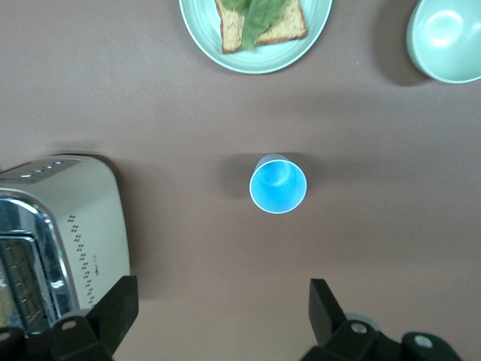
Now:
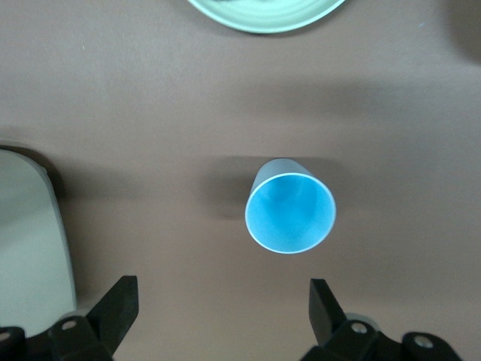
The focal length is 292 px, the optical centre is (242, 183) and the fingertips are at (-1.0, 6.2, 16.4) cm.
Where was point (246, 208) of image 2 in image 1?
[250, 187]
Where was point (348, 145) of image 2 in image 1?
[317, 142]
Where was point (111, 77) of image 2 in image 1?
[157, 104]
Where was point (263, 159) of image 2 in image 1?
[260, 155]
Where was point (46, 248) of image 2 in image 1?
[114, 222]
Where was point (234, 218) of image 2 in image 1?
[242, 197]
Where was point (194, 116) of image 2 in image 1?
[212, 128]
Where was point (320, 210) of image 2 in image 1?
[298, 184]
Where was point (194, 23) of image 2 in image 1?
[211, 68]
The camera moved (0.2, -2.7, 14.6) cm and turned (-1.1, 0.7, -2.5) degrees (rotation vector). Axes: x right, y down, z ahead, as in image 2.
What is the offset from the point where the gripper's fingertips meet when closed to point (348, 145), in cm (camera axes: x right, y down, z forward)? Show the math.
Same point in image 1: (317, 142)
Lens distortion: small
With the camera's turn undone = (317, 142) rotated by (1.1, -0.7, 2.5) degrees = (315, 140)
Shift in x = 315 − 348 = -33 px
Pixels from centre = 315 − 242 = 73 px
Depth = (focal length × move right − pixels from centre × move ahead) / shift = (292 × 0.2 − 73 × 14.6) / (-33) = (58.4 − 1065.8) / (-33) = -1007.4 / (-33) = 30.5 cm
Right of the camera = (x − centre x) × depth / focal length = (348 − 242) × 30.5 / 292 = 11.1 cm
Down from the camera = (y − centre y) × depth / focal length = (145 − 183) × 30.5 / 292 = -4.0 cm
From the fingertips = (right, down, depth) − fingertips = (11.1, -4.0, 30.5) − (-1.0, 6.2, 16.4) = (12.1, -10.2, 14.1) cm
Between the fingers? no
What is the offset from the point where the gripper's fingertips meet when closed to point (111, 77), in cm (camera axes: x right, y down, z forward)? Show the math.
Same point in image 1: (157, 104)
Lens distortion: small
With the camera's turn undone = (157, 104) rotated by (1.1, -0.7, 2.5) degrees = (156, 94)
Shift in x = 156 − 111 = 45 px
Pixels from centre = 156 − 242 = -86 px
Depth = (focal length × move right − pixels from centre × move ahead) / shift = (292 × 0.2 − (-86) × 14.6) / 45 = (58.4 − (-1255.6)) / 45 = 1314 / 45 = 29.2 cm
Right of the camera ≈ -13.3 cm
Down from the camera ≈ -10.7 cm
From the fingertips = (right, down, depth) − fingertips = (-13.3, -10.7, 29.2) − (-1.0, 6.2, 16.4) = (-12.3, -16.9, 12.8) cm
Between the fingers? no
